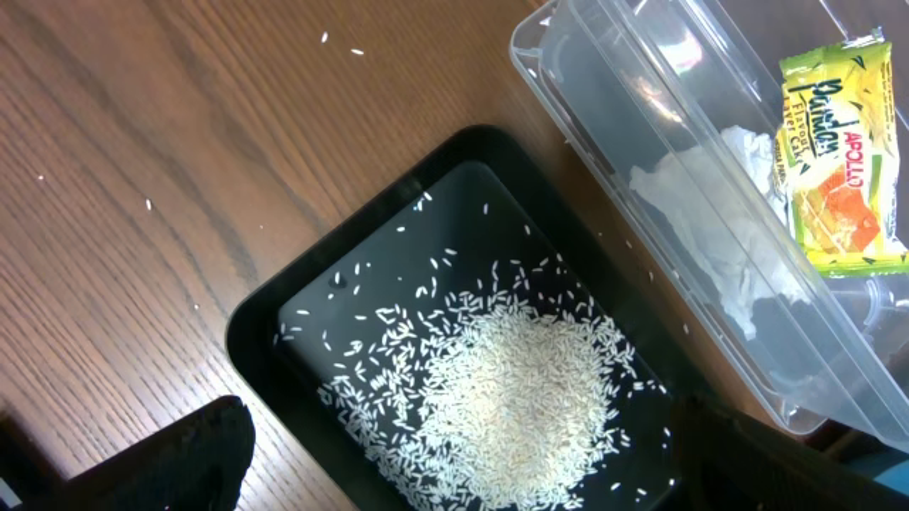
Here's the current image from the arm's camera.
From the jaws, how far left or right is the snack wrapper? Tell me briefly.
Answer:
Just about 8.4 in to the right.
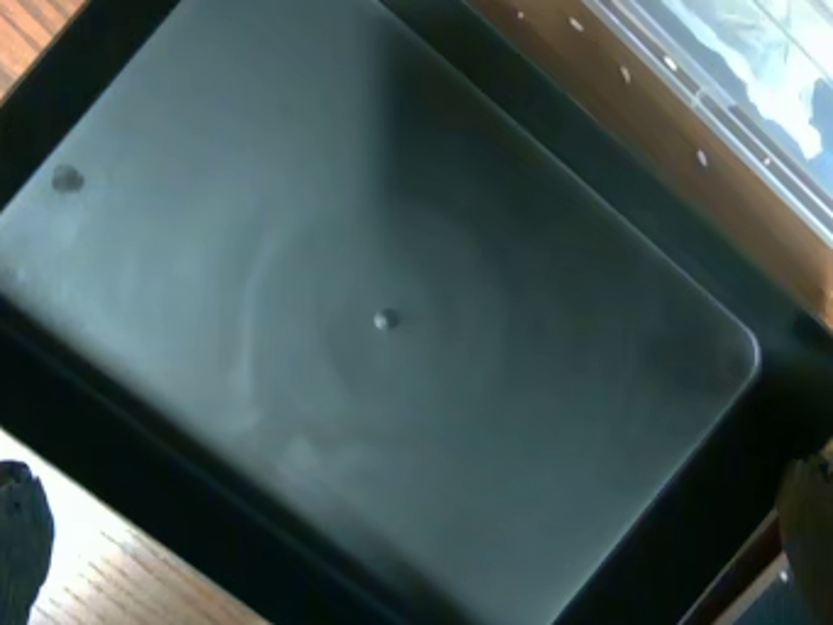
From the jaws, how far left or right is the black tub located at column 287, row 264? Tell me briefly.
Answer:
Just about 1.7 in to the left.
